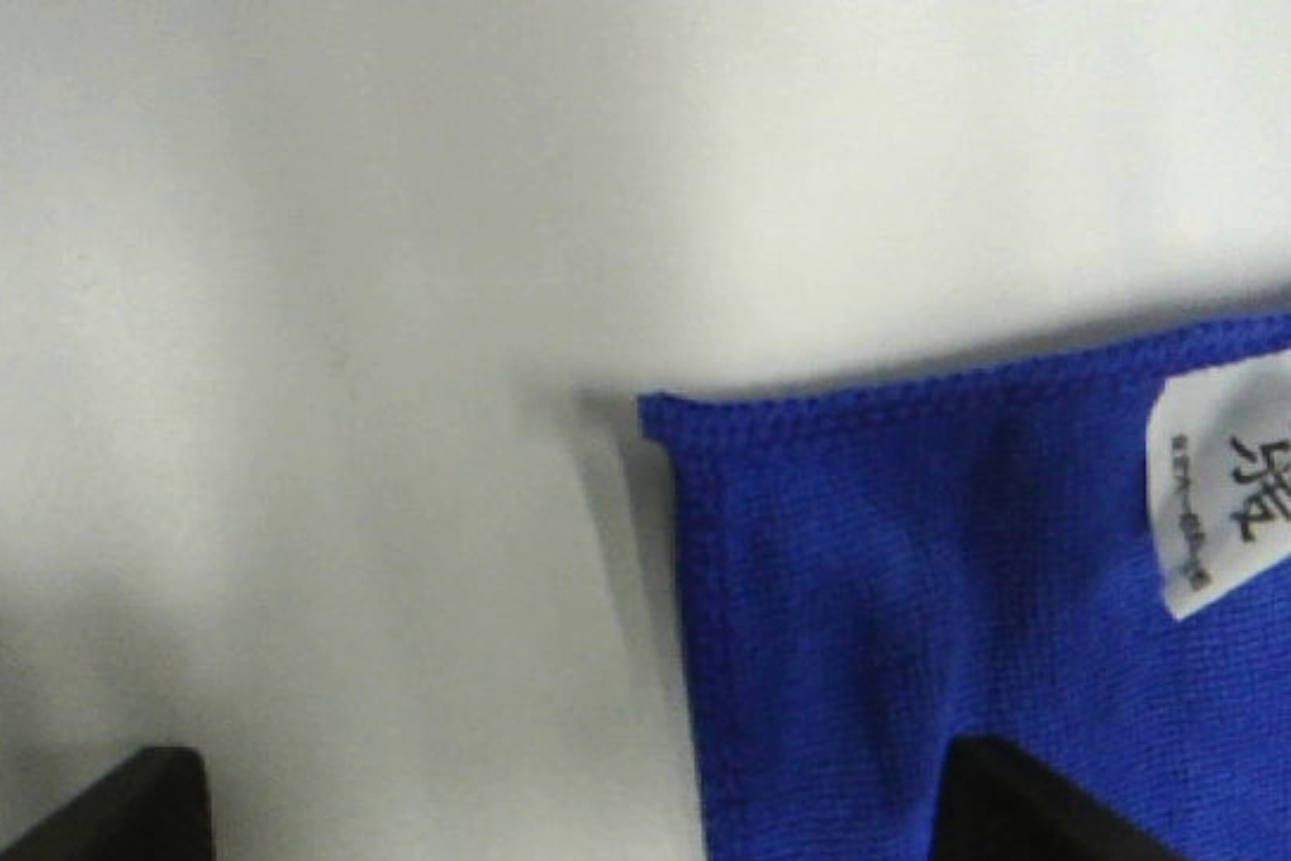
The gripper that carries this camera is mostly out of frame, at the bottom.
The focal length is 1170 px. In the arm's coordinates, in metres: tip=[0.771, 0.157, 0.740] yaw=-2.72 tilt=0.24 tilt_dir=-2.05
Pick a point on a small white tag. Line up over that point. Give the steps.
Small white tag: pixel (1242, 434)
Spot straight below the gripper: (545, 777)
Offset right in the image ≈ 0.078 m
Offset up in the image ≈ 0.040 m
Image right, in the arm's axes = (cos(yaw), sin(yaw)) = (cos(-2.72), sin(-2.72)) = (-0.912, -0.409)
Image up, in the arm's axes = (-sin(yaw), cos(yaw)) = (0.409, -0.912)
Move = offset right × image right + offset up × image up = 0.078 × (-0.912, -0.409) + 0.040 × (0.409, -0.912) = (-0.055, -0.068) m
Goal = tip + move = (0.771, 0.157) + (-0.055, -0.068) = (0.716, 0.089) m
Distance to move = √((-0.055)² + (-0.068)²) = 0.087 m
Lined up before the move (within 0.02 m)? 0.087 ≥ 0.02, so no
